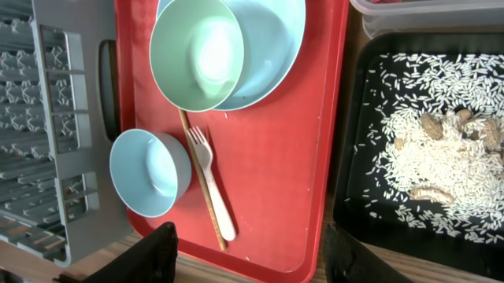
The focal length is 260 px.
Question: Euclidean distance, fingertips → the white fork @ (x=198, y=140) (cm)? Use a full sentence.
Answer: From the end effector fingertips to the white fork @ (x=198, y=140) it is 25.2 centimeters.

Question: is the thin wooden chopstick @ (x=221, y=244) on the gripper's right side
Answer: No.

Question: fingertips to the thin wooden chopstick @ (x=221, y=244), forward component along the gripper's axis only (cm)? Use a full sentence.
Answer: Ignoring sideways offset, the thin wooden chopstick @ (x=221, y=244) is ahead of the fingertips along the gripper's pointing direction by 18.7 centimeters.

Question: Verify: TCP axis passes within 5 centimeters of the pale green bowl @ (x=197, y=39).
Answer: No.

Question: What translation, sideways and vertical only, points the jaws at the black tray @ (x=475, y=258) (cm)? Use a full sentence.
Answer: Lining the jaws up with the black tray @ (x=475, y=258) requires a translation of 20.0 centimeters to the right and 11.8 centimeters down.

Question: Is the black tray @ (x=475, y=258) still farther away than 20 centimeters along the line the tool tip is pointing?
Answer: No.

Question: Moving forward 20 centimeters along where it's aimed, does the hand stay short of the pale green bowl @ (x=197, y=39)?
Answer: Yes.

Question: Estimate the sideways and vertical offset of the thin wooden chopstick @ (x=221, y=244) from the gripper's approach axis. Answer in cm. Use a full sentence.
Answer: To center the thin wooden chopstick @ (x=221, y=244) on the tool axis, the gripper moves 4.0 centimeters to the left and 20.3 centimeters down.

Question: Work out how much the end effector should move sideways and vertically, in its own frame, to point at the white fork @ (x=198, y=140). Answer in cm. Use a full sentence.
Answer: The alignment correction needed for the white fork @ (x=198, y=140) in the tool frame is 6.8 centimeters to the left and 6.7 centimeters down.

